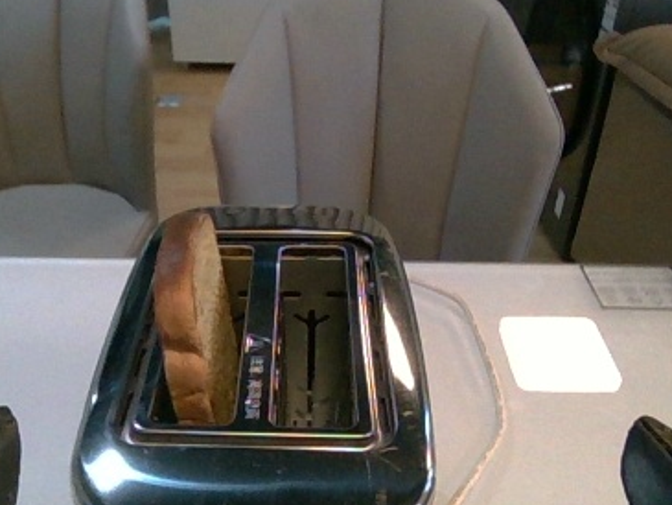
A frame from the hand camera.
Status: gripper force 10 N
Estimate depth: the toaster near column 254, row 469. Answer in m. Digits only.
0.28
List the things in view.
A toaster, a slice of bread, a white table, a cord, padded chairs and dark gripper tips are in view.
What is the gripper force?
10 N
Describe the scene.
A shiny metal toaster sits on a white table, with a slice of bread in its left slot. Padded light-coloured chairs stand behind the table, and a cord lies on the tabletop. Dark gripper tips show at the left and right edges.
What distance is the bread near column 192, row 314 from the camera at, in m? Digits only.
0.32
Please report how much more distance separates the camera from point column 370, row 128 than from point column 161, row 437. Answer in m. Digits only.
0.85
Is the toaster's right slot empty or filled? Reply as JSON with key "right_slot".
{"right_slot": "empty"}
